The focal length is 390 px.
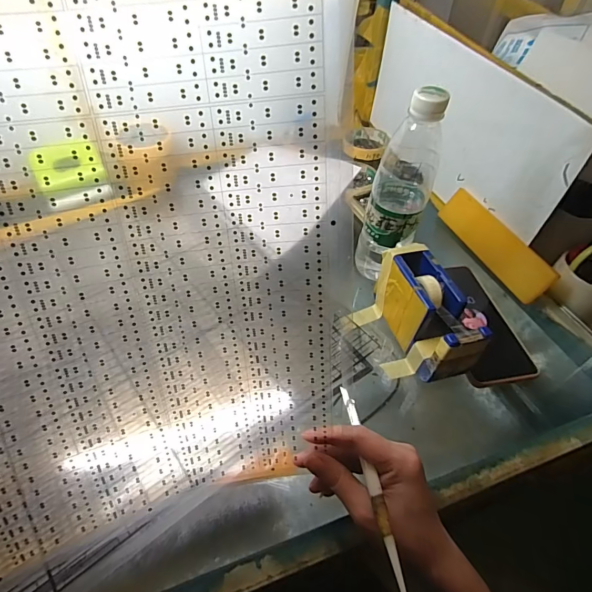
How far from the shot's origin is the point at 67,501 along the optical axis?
0.258 m

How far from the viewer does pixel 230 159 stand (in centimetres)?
21.5

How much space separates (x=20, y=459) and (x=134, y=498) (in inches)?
3.42

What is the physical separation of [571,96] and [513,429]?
1.472 ft

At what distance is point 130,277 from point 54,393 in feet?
0.291

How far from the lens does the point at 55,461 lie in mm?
246

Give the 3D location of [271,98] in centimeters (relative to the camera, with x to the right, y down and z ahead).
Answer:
(-1.4, -10.4, 20.3)

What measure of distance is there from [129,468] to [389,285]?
320 millimetres

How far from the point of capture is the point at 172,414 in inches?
10.81

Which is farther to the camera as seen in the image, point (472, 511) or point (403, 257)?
point (472, 511)

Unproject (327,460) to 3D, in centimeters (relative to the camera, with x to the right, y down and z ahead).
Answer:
(2.4, 13.2, 31.6)

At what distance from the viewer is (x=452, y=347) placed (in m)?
0.370

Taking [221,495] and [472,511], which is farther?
[472,511]

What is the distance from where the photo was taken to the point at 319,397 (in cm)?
29.4

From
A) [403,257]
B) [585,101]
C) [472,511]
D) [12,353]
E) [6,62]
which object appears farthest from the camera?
[472,511]

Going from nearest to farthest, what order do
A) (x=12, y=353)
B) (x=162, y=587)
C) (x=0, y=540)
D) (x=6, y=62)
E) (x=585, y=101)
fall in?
(x=6, y=62)
(x=12, y=353)
(x=0, y=540)
(x=162, y=587)
(x=585, y=101)

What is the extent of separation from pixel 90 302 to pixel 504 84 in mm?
543

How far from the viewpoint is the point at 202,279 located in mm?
243

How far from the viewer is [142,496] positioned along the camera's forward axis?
0.286 metres

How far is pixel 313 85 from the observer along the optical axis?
201 millimetres

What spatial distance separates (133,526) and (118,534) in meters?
0.013

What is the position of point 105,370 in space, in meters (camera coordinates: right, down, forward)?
(-0.125, 0.049, 0.245)

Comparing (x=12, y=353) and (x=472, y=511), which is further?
(x=472, y=511)
